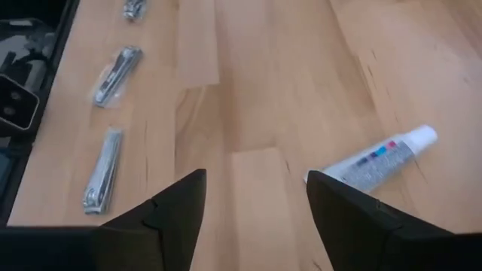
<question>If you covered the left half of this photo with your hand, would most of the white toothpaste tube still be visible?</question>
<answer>yes</answer>
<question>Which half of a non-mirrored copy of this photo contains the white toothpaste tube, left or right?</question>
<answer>right</answer>
